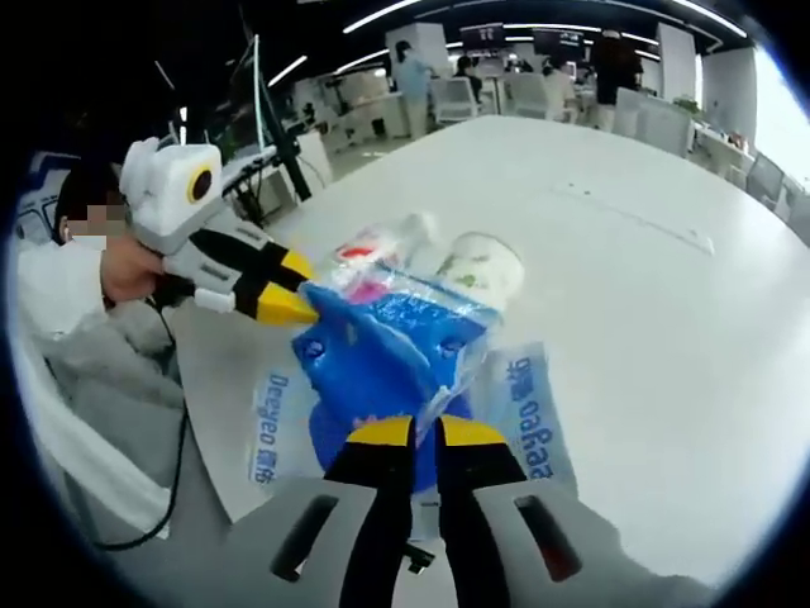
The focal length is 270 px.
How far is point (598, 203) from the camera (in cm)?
32.1
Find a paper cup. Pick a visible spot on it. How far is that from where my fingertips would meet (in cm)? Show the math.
Where the fingertips would meet: pixel (441, 405), depth ≈ 12.8 cm
Paper cup: pixel (482, 269), depth ≈ 18.7 cm
Forward = object depth − fingertip depth = 18.7 − 12.8 = 5.9 cm
Right of the fingertips ≈ 3.4 cm
Down from the fingertips ≈ -7.4 cm
Total distance = √(forward² + right² + down²) = √(5.9² + 3.4² + (-7.4)²) = 10.1 cm
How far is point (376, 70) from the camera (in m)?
3.486
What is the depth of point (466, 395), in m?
0.153
